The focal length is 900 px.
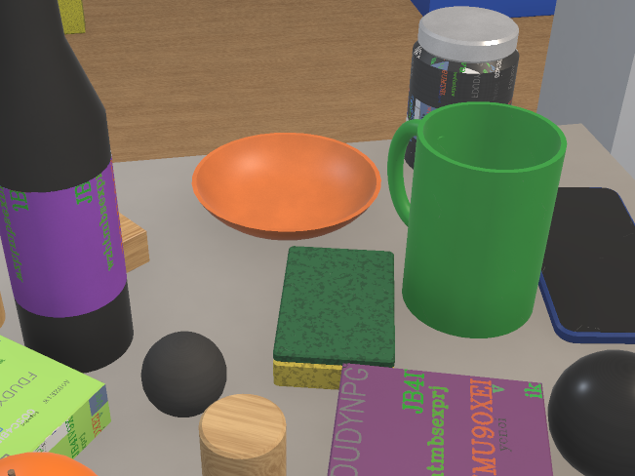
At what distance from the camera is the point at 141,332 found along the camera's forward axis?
50.7 cm

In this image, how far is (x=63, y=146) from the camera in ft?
1.322

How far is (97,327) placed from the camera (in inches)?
18.36

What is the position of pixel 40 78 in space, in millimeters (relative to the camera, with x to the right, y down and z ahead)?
(-122, -70, 392)

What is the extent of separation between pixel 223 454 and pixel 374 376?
9.7 cm

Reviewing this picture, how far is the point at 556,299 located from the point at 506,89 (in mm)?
158

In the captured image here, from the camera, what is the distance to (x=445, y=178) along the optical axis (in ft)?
1.512

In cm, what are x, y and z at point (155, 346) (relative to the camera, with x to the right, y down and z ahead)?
(-8.0, 5.4, 44.1)

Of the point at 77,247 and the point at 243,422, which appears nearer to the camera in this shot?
the point at 243,422

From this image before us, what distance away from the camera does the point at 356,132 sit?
233.7cm

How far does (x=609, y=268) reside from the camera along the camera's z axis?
553 millimetres

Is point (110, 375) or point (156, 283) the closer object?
point (110, 375)

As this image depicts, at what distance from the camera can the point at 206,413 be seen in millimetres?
374

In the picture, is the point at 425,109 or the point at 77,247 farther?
the point at 425,109

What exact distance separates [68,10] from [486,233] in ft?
8.434

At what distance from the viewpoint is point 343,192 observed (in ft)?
2.030

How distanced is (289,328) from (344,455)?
0.338 feet

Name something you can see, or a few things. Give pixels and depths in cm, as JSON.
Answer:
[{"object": "sponge", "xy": [334, 315], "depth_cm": 48.5}, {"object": "bowl", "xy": [286, 185], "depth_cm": 63.1}]
